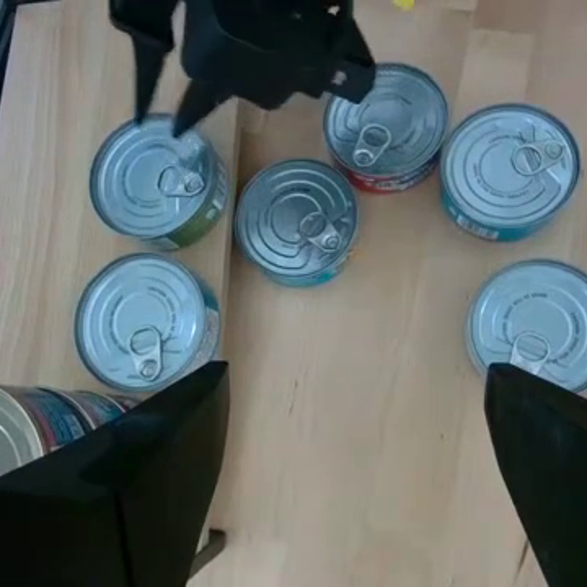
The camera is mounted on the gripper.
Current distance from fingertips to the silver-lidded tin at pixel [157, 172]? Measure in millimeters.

268 mm

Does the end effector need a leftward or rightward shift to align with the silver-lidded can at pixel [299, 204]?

Left

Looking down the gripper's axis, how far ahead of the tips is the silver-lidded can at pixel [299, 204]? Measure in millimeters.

267 mm

